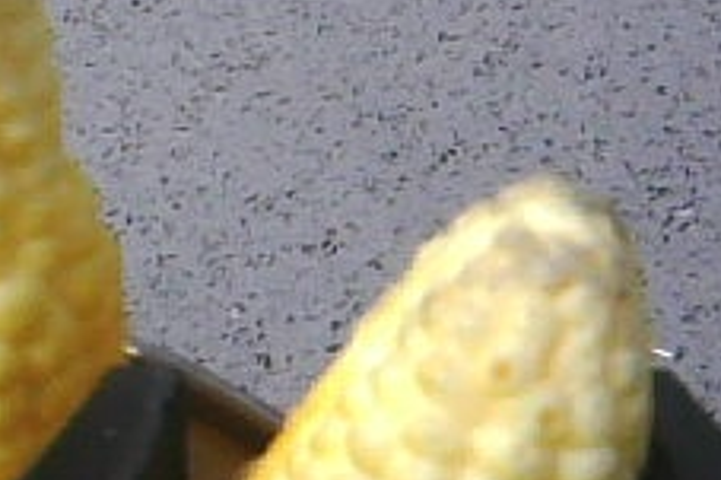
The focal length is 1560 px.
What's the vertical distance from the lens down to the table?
The camera is at 28.5 centimetres.
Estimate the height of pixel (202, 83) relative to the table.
It's 0.0 centimetres up.
